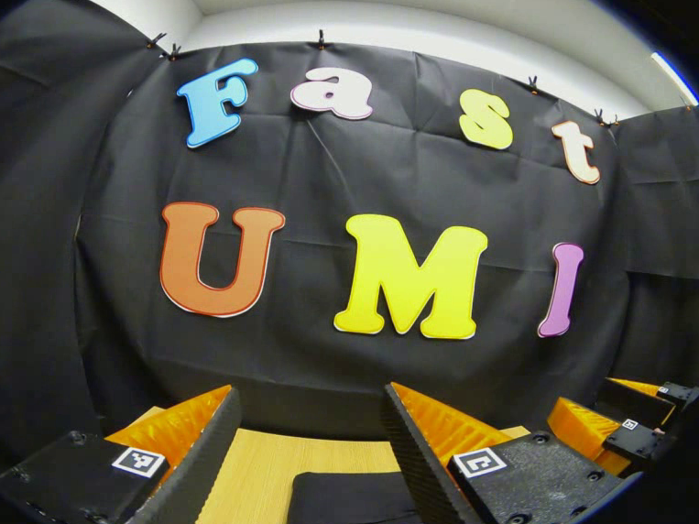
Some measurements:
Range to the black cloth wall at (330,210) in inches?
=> Close to 25.9 inches.
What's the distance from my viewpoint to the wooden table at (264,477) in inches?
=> It's 16.0 inches away.
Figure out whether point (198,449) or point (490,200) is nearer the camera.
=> Should be point (198,449).
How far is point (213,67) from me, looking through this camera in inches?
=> About 27.5 inches from the camera.
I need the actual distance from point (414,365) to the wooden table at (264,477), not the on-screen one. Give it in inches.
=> About 17.0 inches, straight-line.
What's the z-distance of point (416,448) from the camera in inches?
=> Its depth is about 3.2 inches.
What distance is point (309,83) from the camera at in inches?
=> 27.4 inches.
